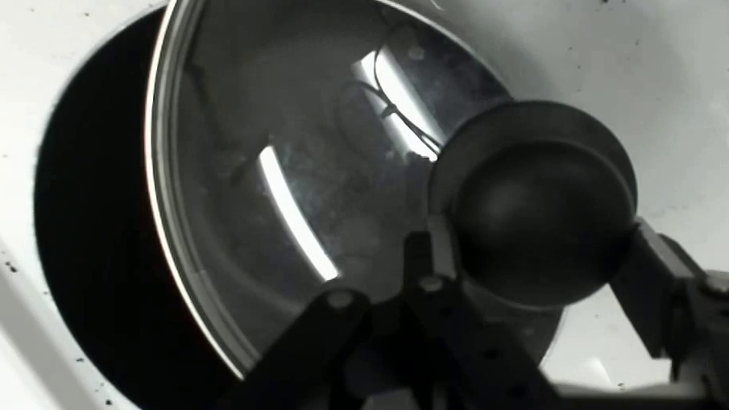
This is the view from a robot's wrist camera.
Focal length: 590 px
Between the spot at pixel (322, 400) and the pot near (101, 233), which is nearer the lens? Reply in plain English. Going with the spot at pixel (322, 400).
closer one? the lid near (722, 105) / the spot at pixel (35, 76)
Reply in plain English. Going with the lid near (722, 105).
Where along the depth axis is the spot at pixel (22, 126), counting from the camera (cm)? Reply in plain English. The camera is 38.4 cm from the spot at pixel (22, 126).
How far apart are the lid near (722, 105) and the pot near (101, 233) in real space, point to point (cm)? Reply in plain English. It's about 36.0 cm.
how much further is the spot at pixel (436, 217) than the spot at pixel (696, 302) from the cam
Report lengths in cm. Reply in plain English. The spot at pixel (436, 217) is farther by 4.6 cm.
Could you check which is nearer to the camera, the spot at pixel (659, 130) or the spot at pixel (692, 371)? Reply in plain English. It looks like the spot at pixel (692, 371) is nearer.
